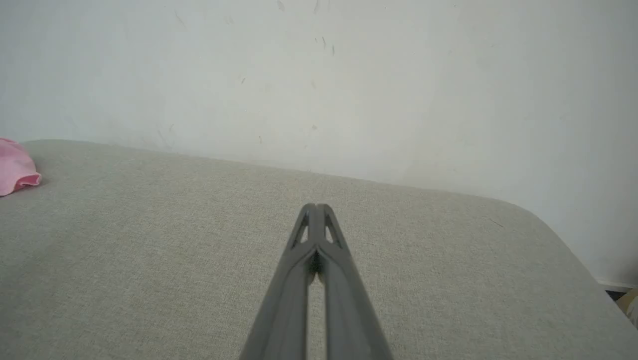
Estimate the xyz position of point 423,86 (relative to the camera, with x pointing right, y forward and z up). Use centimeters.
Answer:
(19.8, 45.7, 17.3)

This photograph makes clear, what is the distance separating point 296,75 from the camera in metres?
0.484

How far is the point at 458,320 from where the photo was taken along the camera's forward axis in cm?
23.4

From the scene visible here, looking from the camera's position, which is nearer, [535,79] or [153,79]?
[535,79]

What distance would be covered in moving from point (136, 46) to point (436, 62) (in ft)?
1.969

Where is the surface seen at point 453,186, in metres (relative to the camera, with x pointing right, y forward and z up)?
(0.314, 0.563, -0.016)

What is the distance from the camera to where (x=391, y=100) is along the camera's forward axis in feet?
1.582

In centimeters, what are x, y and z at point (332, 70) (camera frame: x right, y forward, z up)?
(2.9, 46.9, 20.6)

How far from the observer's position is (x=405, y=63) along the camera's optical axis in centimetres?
44.0

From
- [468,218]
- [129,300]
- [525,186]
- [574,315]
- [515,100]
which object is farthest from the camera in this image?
[525,186]

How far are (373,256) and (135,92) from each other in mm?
639

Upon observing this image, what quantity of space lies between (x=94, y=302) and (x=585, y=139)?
78.4 cm

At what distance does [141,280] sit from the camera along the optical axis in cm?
23.5

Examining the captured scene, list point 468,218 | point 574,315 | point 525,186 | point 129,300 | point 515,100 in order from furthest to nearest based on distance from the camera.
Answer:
point 525,186 > point 515,100 > point 468,218 > point 574,315 > point 129,300

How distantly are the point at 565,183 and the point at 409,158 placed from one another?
0.337 metres

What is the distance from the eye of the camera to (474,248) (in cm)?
32.4

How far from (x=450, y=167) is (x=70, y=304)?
0.625m

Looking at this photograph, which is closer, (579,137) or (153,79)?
(579,137)

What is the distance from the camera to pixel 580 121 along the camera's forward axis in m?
0.439

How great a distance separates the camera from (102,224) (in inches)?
11.42

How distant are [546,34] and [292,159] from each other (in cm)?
51.7

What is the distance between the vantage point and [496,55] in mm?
408

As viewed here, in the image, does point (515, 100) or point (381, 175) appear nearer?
point (515, 100)
